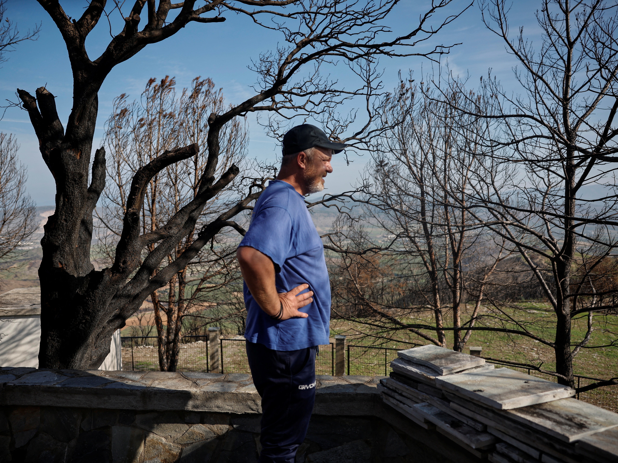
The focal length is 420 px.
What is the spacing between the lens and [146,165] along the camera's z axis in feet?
18.1

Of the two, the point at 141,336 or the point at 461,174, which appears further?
the point at 141,336

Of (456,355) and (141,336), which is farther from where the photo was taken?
(141,336)

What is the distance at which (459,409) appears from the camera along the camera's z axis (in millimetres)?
1944

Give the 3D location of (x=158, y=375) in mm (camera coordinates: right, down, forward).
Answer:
(-1096, 1053, 3018)

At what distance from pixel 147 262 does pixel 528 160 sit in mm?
4820

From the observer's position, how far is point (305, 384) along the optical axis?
166 centimetres

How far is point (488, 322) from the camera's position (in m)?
14.0

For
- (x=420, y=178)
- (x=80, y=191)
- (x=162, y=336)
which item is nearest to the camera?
(x=80, y=191)

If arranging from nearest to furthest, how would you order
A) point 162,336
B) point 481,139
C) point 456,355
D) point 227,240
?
point 456,355
point 481,139
point 162,336
point 227,240

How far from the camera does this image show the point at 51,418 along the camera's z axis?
2.75m

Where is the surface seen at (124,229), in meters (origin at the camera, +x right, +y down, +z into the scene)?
(-2.25, -0.02, 5.05)

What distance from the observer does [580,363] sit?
17.2 m

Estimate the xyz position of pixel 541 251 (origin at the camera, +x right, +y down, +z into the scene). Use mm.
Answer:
(3145, 265, 5665)

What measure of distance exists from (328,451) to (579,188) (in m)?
4.21

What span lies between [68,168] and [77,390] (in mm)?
3137

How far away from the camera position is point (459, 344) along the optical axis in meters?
9.82

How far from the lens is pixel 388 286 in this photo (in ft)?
47.2

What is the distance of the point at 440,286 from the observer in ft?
48.0

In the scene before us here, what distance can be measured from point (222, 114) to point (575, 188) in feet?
16.6

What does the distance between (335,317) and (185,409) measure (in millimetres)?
8592

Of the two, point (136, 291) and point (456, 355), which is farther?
point (136, 291)

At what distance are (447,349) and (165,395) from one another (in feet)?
5.89
